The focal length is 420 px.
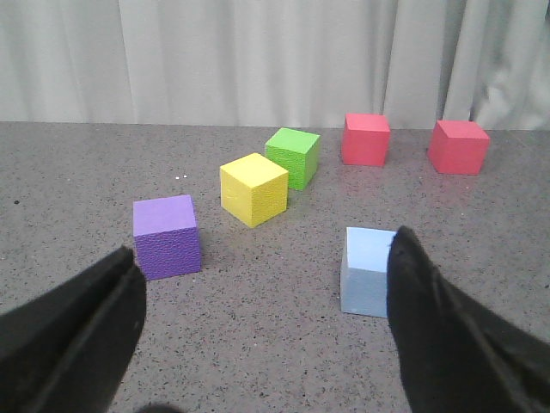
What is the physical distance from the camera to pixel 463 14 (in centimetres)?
67.0

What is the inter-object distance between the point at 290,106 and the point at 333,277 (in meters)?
0.386

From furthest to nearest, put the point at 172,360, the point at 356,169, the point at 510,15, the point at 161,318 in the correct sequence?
the point at 510,15, the point at 356,169, the point at 161,318, the point at 172,360

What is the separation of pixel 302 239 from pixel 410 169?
24.8cm

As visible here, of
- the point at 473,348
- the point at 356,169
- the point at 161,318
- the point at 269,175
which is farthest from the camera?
the point at 356,169

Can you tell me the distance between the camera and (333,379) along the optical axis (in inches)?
13.79

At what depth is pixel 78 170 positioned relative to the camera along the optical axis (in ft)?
2.024

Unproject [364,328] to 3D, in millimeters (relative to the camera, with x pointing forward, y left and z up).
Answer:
(395, -83, -131)

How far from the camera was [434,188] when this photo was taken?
0.604 meters

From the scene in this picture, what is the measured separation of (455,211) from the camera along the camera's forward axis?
0.558 metres

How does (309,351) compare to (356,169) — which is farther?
(356,169)

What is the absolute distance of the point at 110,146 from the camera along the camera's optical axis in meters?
0.683

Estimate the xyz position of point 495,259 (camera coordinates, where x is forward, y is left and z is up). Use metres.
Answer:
(0.481, -0.249, -0.081)

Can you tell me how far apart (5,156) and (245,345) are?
0.507 m

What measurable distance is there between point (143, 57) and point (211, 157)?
0.205m

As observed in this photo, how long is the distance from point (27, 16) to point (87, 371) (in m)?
0.751

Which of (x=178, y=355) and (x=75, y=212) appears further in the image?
(x=75, y=212)

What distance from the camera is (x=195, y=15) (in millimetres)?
666

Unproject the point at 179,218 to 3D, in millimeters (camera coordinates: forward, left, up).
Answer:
(427, 98, -32)

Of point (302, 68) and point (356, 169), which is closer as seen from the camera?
point (356, 169)

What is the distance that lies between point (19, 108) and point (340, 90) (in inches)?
22.21

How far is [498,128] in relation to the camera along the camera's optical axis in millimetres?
781

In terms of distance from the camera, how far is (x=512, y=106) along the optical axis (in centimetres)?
75.9
